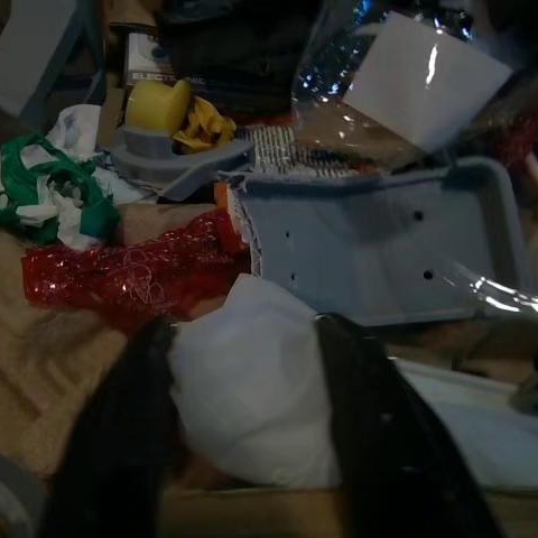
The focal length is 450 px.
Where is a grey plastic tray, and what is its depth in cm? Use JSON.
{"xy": [379, 252], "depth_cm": 14.7}
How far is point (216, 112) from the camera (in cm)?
18.2
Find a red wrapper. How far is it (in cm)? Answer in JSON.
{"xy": [128, 275], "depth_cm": 14.2}
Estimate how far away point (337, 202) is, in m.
0.15
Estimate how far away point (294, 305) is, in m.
0.11
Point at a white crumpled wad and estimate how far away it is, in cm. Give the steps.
Position in the image: (257, 387)
Edge pixels: (235, 284), (262, 484)
Apparent span = √((262 − 235)² + (484 − 284)²) = 202 px
True span ≈ 4.6 cm
Distance = focal length × true span / apparent span = 450 × 4.6 / 202 = 10.2 cm
